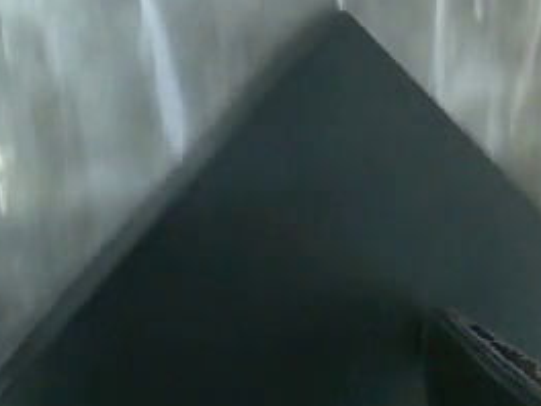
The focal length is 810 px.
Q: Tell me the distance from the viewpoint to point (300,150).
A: 15 cm.
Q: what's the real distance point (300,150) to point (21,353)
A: 7 cm.
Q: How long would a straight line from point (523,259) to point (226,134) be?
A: 6 cm.
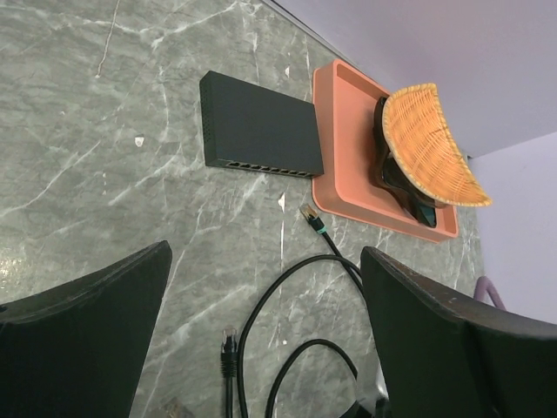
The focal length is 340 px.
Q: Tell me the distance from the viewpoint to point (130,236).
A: 30 cm.
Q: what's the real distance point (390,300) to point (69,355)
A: 9 cm.
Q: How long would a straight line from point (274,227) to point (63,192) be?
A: 22 cm.
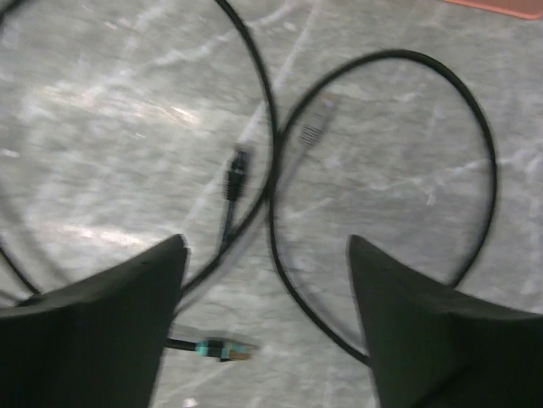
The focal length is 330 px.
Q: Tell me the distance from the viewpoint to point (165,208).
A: 26 cm.
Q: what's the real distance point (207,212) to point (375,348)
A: 18 cm.
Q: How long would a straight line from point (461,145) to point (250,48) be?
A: 18 cm.
